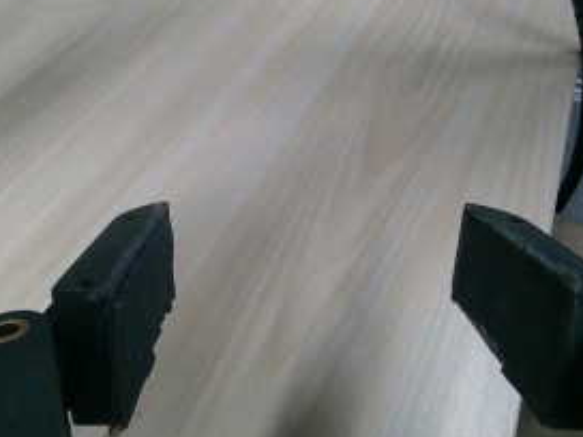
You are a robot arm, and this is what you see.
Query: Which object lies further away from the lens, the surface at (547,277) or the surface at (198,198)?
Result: surface at (198,198)
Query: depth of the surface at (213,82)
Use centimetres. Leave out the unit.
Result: 20.6
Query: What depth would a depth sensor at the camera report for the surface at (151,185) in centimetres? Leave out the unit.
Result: 17.1
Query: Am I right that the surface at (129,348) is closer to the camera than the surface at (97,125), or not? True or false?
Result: true
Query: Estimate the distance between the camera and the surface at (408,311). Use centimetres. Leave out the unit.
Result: 15.0
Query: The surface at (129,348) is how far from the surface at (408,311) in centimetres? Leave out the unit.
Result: 9.9
